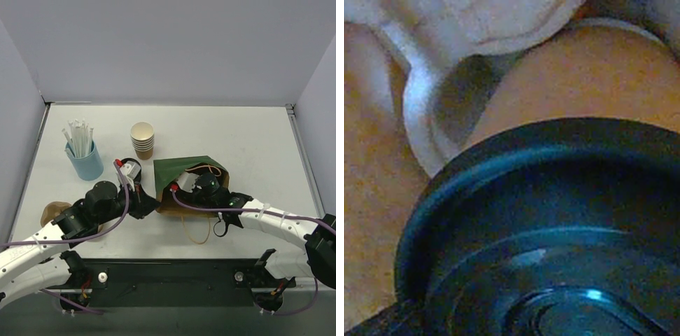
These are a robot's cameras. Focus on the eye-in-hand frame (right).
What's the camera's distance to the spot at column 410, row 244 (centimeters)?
Around 13.6cm
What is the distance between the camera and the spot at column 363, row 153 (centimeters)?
Around 22.5cm
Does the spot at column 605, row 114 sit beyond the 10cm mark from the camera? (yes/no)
Yes
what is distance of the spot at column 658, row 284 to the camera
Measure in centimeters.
Around 11.8cm
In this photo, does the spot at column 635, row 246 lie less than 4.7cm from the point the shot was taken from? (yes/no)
No
